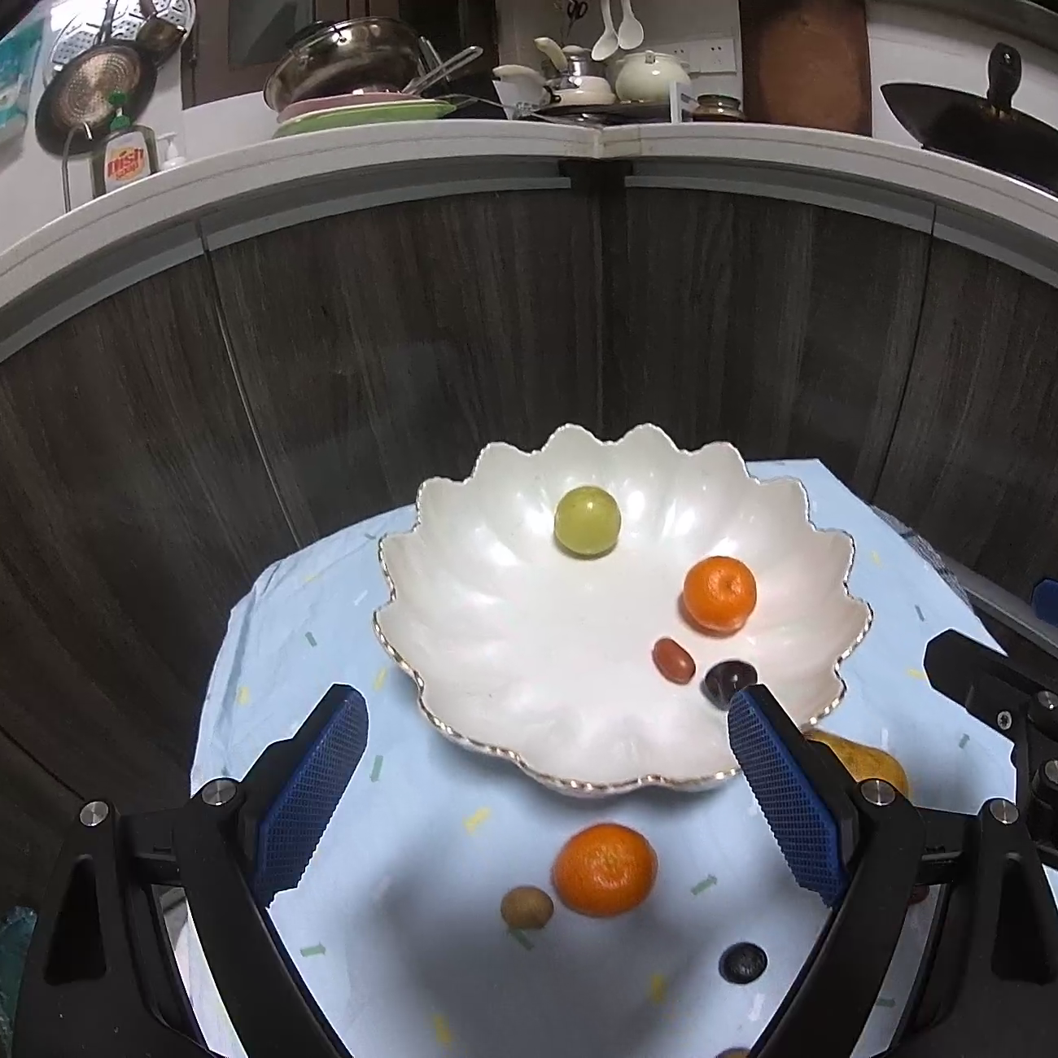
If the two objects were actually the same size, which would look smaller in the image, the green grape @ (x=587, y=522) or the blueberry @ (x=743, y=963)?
the green grape
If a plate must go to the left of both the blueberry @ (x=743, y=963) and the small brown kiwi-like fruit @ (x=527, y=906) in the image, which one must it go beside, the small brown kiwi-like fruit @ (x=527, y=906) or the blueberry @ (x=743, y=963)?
the small brown kiwi-like fruit
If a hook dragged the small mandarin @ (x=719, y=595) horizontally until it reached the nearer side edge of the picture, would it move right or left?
right
